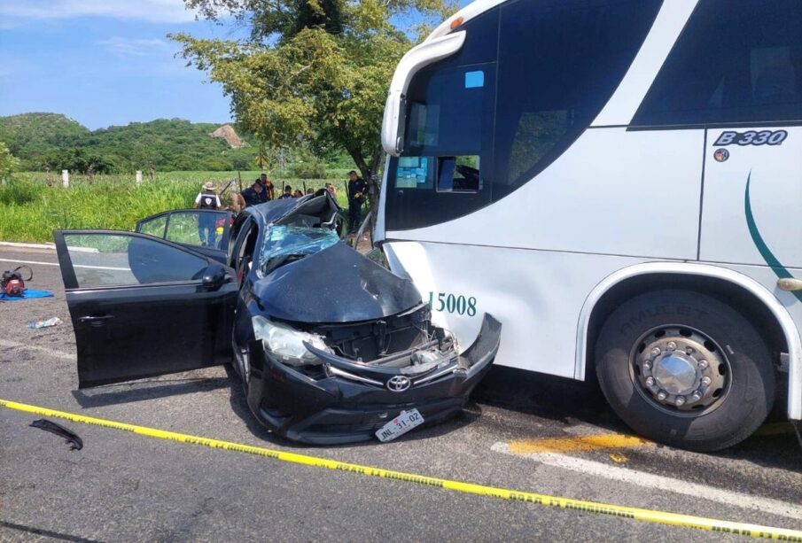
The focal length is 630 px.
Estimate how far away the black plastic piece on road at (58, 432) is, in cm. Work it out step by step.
Opposite edges: (34, 420), (82, 448)
Real span ≈ 31.4 cm
Span in the image = √((82 - 34)² + (448 - 420)²) = 56 px
Depth = focal length · real span / span in the image = 630 · 31.4 / 56 = 353.2 cm
